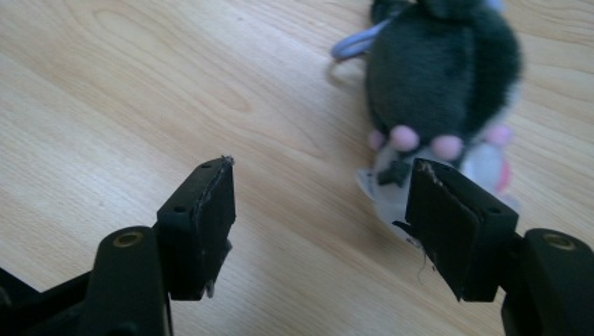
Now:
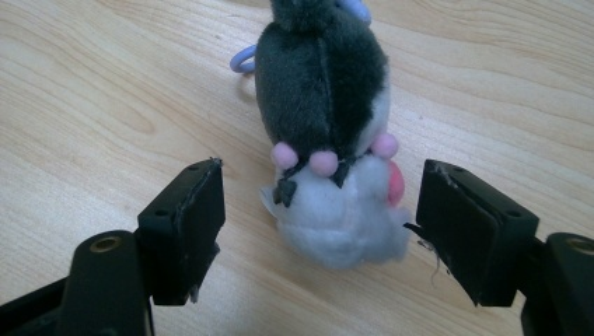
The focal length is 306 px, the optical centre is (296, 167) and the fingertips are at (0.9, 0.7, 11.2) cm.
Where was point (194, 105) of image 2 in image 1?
[287, 87]
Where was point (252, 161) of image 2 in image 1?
[343, 145]
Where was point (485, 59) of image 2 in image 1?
[574, 59]
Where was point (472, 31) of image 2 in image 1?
[562, 30]
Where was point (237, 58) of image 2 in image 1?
[342, 43]
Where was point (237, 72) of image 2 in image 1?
[333, 57]
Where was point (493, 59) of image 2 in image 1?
[582, 59]
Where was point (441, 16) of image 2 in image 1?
[531, 13]
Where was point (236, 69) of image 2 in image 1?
[335, 55]
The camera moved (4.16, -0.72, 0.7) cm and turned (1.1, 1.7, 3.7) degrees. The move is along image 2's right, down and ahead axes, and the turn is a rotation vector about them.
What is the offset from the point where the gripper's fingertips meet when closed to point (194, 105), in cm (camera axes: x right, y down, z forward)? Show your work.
In image 1: (287, 87)
Lens distortion: small
Without the rotation = (287, 87) rotated by (-1.1, -1.7, -3.7) degrees = (273, 94)
Shift in x = 273 - 194 = 79 px
Pixels from centre = 273 - 296 = -23 px
Depth = (focal length × move right - pixels from centre × move ahead) / shift = (306 × 4.16 - (-23) × 0.7) / 79 = (1272.96 - (-16.1)) / 79 = 1289.06 / 79 = 16.3 cm
Right of the camera = (x - centre x) × depth / focal length = (194 - 296) × 16.3 / 306 = -5.4 cm
Down from the camera = (y - centre y) × depth / focal length = (105 - 167) × 16.3 / 306 = -3.3 cm
Offset = (right, down, depth) - fingertips = (-5.4, -3.3, 16.3) - (0.9, 0.7, 11.2) = (-6.3, -4.0, 5.1) cm
Would closing now pinch that exact spot? no
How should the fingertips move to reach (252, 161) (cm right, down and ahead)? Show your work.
In image 1: (343, 145)
Lens distortion: small
Without the rotation = (343, 145) rotated by (-1.1, -1.7, -3.7) degrees = (332, 148)
Shift in x = 332 - 252 = 80 px
Pixels from centre = 332 - 296 = 36 px
Depth = (focal length × move right - pixels from centre × move ahead) / shift = (306 × 4.16 - 36 × 0.7) / 80 = (1272.96 - 25.2) / 80 = 1247.76 / 80 = 15.6 cm
Right of the camera = (x - centre x) × depth / focal length = (252 - 296) × 15.6 / 306 = -2.2 cm
Down from the camera = (y - centre y) × depth / focal length = (161 - 167) × 15.6 / 306 = -0.3 cm
Offset = (right, down, depth) - fingertips = (-2.2, -0.3, 15.6) - (0.9, 0.7, 11.2) = (-3.1, -1.0, 4.4) cm
Would closing now pinch that exact spot? no
